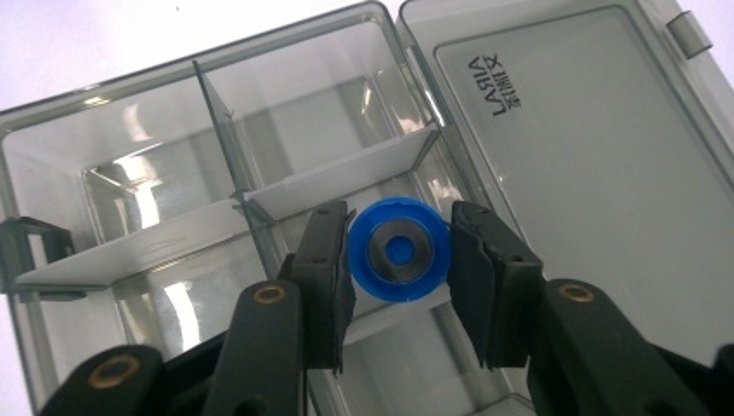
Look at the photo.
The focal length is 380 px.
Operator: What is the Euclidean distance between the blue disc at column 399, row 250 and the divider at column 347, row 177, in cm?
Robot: 5.0 cm
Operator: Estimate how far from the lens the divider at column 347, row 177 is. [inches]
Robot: 5.1 in
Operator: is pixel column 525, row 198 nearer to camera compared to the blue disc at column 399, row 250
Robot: no
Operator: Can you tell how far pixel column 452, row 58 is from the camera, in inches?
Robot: 5.9 in
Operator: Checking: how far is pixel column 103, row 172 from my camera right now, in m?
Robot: 0.149 m
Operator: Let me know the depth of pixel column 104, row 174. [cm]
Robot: 14.9 cm
